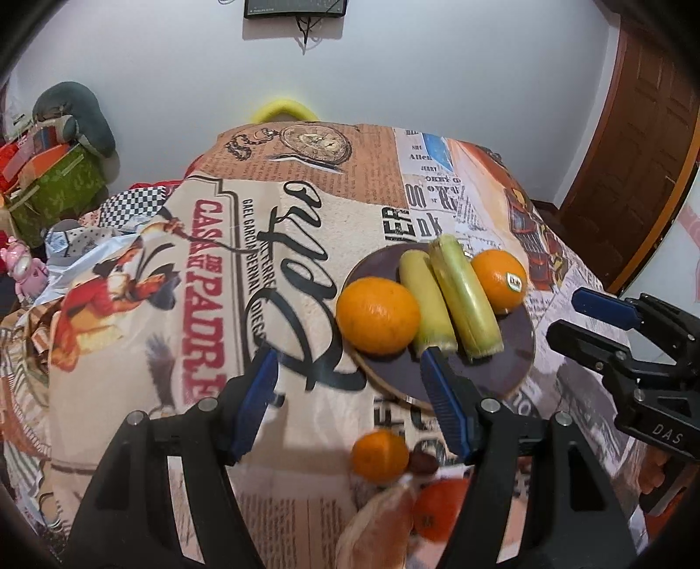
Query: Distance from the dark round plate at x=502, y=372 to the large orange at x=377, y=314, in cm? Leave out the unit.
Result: 13.1
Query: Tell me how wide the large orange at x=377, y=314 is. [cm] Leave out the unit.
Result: 6.2
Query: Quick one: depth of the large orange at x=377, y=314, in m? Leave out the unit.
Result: 0.182
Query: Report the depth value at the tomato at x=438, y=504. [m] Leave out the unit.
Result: 0.112
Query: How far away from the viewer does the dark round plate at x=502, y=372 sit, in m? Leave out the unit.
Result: 0.202
